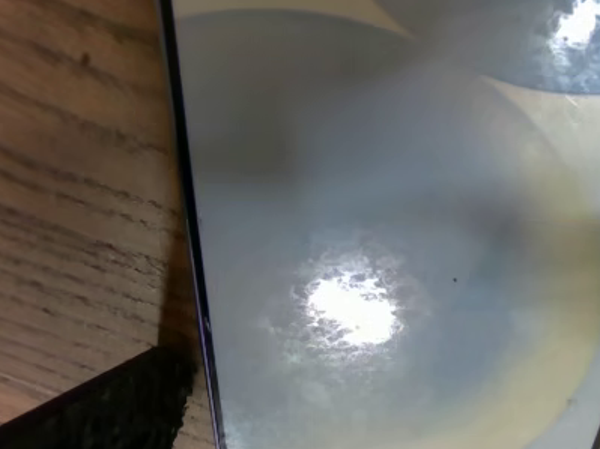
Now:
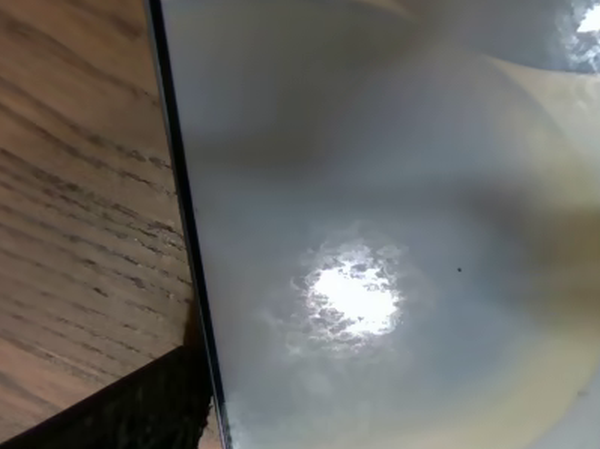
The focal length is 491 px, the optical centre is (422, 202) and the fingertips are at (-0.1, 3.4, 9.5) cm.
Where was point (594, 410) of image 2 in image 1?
[582, 417]
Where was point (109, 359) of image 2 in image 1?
[63, 379]
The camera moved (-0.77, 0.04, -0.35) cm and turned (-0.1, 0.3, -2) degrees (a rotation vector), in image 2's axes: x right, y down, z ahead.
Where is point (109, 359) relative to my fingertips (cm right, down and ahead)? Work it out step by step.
Same point in image 1: (63, 379)
Lens distortion: small
With the camera's turn undone = (63, 379) rotated by (0.1, -0.3, 2) degrees = (53, 366)
Parallax in x = 53 − 109 = -56 px
Pixels from centre = 53 − 422 = -369 px
Depth = (focal length × move right − pixels from centre × move ahead) / parallax = (491 × (-0.77) − (-369) × (-0.35)) / (-56) = (-378.07 − 129.15) / (-56) = -507.22 / (-56) = 9.1 cm
Right of the camera = (x − centre x) × depth / focal length = (109 − 422) × 9.1 / 491 = -5.8 cm
Down from the camera = (y − centre y) × depth / focal length = (359 − 202) × 9.1 / 491 = 2.9 cm
Offset = (right, down, depth) − fingertips = (-5.8, 2.9, 9.1) − (-0.1, 3.4, 9.5) = (-5.7, -0.5, -0.4) cm
Between the fingers? no
